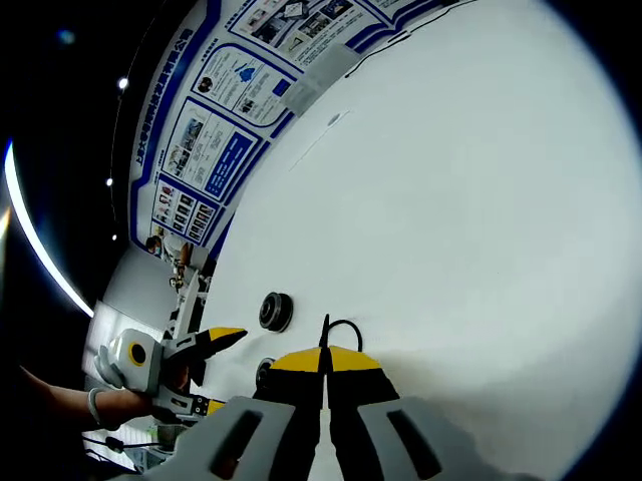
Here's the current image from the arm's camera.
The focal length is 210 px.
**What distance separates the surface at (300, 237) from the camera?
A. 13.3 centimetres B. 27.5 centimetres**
B

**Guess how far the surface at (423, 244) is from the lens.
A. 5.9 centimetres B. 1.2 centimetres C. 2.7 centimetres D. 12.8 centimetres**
D

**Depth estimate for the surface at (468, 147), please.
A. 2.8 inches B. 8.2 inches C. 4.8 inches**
C

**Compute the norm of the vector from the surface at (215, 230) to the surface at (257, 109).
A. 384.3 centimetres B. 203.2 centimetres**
B

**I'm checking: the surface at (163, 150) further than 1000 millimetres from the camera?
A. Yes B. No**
A

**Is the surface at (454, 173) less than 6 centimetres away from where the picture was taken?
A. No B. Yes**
A

